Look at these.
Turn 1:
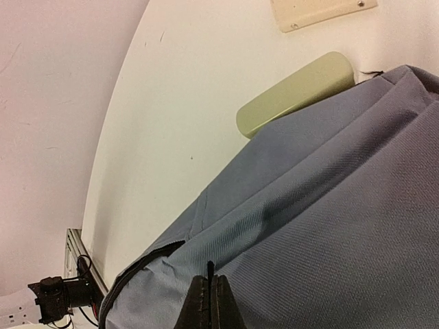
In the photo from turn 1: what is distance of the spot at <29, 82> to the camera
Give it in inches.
15.0

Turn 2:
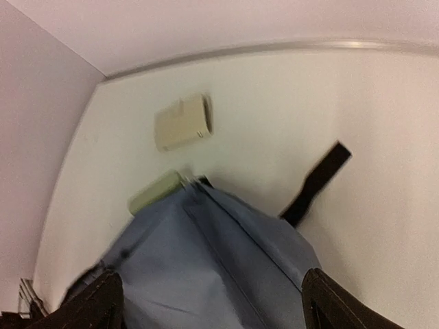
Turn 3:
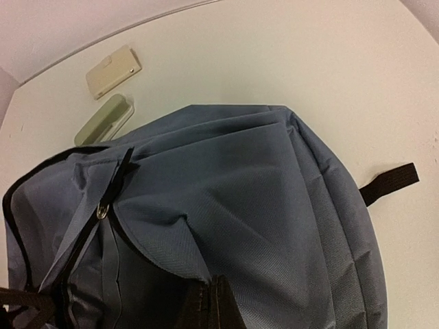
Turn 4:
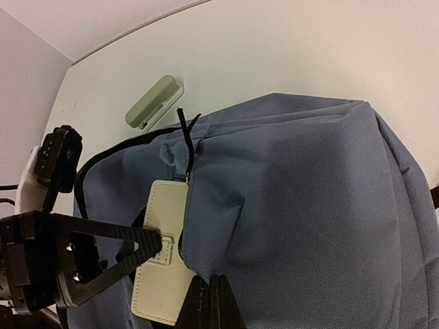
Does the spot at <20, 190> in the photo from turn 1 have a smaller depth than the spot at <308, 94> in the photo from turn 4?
no

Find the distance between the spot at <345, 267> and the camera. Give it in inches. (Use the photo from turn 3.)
6.6

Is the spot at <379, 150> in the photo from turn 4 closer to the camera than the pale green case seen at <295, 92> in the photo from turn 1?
no

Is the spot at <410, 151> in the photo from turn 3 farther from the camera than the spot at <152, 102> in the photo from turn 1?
no

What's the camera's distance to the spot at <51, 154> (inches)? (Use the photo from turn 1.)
18.4

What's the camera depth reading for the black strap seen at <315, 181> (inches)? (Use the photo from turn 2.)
10.8

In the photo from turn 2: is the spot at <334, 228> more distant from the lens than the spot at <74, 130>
no

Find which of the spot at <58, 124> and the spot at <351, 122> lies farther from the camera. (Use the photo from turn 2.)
spot at <58, 124>

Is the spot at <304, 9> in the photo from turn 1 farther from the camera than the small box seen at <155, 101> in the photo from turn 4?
no

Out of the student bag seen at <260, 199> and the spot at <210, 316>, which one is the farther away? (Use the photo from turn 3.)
student bag seen at <260, 199>

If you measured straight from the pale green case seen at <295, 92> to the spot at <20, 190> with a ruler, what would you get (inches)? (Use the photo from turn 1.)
23.7

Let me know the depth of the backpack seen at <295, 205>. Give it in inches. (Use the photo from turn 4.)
7.8

